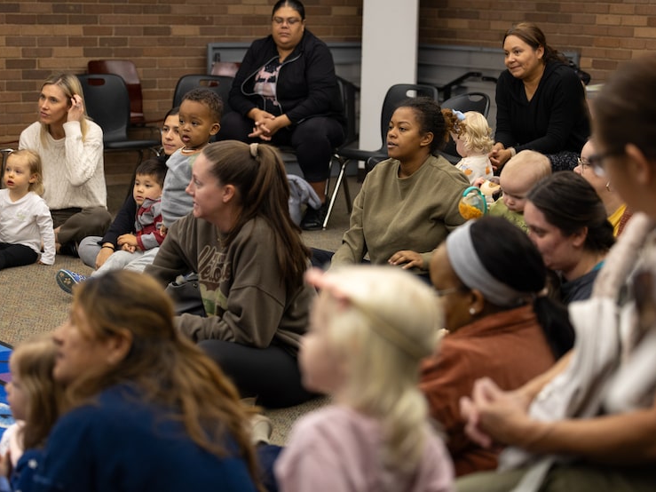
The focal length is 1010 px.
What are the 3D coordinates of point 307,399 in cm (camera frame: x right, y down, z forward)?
(-8, 56, 372)

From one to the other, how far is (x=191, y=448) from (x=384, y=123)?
511cm

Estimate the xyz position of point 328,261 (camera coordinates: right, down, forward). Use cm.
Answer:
(0, 7, 446)

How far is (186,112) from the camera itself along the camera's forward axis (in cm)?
482

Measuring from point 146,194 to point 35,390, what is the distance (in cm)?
273

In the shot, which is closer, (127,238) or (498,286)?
(498,286)

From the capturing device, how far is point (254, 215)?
132 inches

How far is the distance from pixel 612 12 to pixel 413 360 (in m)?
6.57

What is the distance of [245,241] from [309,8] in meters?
5.82

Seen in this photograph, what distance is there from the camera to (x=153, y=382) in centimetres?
190

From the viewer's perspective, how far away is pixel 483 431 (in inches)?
75.4

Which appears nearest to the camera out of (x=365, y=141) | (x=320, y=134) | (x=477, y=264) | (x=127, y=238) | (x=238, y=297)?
(x=477, y=264)

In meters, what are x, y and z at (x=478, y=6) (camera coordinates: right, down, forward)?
(1.27, -2.01, 8.49)

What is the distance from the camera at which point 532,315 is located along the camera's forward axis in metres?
2.24

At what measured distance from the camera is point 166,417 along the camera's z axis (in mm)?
1847

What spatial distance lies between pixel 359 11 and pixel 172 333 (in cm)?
746

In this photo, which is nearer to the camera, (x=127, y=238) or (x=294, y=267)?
(x=294, y=267)

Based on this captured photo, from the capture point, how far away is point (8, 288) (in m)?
5.15

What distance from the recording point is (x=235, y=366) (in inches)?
133

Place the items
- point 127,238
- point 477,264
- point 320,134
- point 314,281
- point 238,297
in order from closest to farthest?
point 314,281 → point 477,264 → point 238,297 → point 127,238 → point 320,134

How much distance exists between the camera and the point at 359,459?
1507 mm

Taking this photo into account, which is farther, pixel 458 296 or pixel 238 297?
pixel 238 297

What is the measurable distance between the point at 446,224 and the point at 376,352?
2.73m
